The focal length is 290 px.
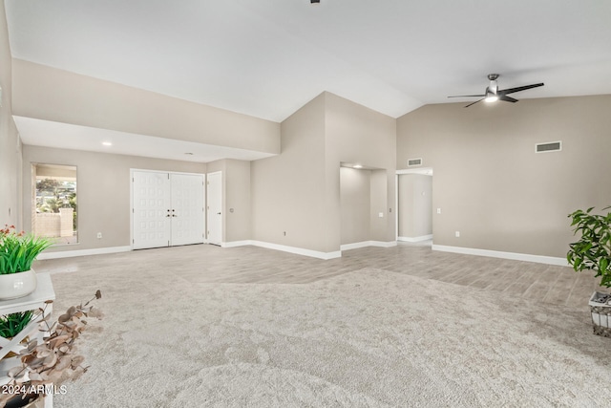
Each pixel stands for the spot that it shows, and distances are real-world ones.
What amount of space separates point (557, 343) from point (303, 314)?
2371mm

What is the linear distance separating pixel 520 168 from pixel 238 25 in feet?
20.4

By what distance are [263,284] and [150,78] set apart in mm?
4009

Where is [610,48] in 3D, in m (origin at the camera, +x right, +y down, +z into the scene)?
(3.86, -1.97, 3.70)

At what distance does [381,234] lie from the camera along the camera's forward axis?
8.31 meters

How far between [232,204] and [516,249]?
702cm

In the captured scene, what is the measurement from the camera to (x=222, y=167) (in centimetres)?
827

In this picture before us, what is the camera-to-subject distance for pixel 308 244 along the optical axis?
267 inches

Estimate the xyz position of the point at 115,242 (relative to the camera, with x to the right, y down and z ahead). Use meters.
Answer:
(-4.80, 0.96, 7.36)

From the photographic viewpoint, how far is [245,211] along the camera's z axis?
8.62 metres

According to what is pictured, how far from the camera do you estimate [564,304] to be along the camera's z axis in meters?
3.61

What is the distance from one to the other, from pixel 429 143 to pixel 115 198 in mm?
8125

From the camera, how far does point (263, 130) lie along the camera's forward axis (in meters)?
7.23

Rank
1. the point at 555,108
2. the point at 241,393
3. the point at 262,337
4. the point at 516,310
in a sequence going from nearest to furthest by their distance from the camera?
the point at 241,393
the point at 262,337
the point at 516,310
the point at 555,108

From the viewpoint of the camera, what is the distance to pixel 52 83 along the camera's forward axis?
4488mm

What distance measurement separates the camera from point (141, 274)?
5074mm

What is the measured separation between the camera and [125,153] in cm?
731

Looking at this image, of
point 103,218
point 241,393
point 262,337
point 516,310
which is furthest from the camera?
point 103,218

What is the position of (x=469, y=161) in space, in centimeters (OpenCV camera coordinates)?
(390, -100, 696)

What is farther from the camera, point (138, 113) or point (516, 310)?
point (138, 113)

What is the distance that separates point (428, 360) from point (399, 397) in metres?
0.58

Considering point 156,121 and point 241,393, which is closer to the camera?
point 241,393

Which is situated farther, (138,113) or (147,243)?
(147,243)
